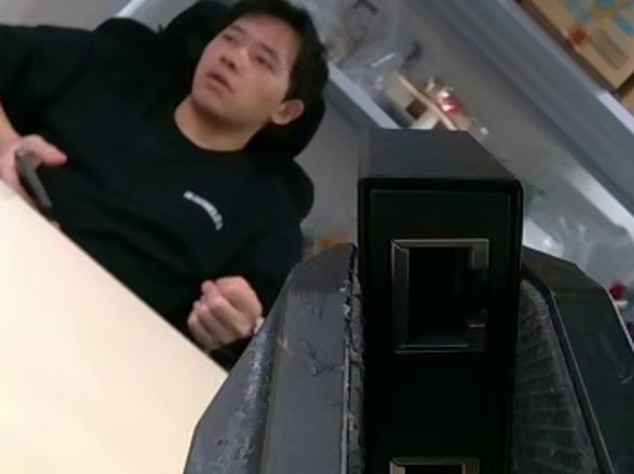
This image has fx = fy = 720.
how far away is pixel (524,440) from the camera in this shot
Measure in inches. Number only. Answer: 3.3
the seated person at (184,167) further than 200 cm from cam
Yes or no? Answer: No.
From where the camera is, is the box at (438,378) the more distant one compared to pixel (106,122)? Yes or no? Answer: No.
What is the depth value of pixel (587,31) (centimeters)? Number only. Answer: 145.4
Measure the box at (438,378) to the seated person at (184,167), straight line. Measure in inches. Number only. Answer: 39.5
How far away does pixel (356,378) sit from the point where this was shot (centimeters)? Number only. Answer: 6.7
